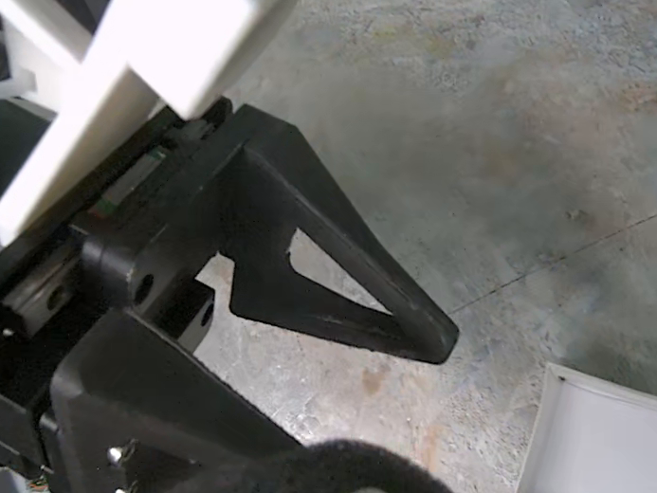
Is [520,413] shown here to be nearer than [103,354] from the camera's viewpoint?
No

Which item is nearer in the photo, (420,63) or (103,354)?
(103,354)

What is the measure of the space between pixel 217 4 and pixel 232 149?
0.262 feet

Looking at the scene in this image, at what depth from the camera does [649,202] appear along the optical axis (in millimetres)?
291

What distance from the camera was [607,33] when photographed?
1.057ft

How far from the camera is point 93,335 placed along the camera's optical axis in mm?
140

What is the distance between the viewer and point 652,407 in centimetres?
26.6

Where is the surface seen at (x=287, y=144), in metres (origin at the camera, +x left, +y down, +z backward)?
(0.012, -0.027, -0.185)

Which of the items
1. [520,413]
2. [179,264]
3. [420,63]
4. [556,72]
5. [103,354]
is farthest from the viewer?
[420,63]

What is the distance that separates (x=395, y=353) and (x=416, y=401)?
0.12m

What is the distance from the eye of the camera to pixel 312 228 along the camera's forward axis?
0.18 metres

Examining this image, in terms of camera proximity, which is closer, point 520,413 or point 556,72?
point 520,413

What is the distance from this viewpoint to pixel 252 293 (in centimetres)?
21.4

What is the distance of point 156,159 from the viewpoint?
0.17 m

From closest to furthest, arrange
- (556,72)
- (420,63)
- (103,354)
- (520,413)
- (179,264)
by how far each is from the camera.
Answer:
1. (103,354)
2. (179,264)
3. (520,413)
4. (556,72)
5. (420,63)

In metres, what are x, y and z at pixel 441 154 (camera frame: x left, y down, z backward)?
(-0.058, -0.044, -0.340)

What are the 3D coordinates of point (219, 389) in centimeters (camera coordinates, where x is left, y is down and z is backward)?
(2.5, 3.0, -14.2)

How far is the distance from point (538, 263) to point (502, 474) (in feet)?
0.30

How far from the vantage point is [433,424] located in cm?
30.0

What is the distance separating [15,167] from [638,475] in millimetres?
251

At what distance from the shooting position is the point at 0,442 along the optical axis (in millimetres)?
162

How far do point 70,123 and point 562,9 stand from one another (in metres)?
0.28

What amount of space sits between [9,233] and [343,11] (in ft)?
0.96
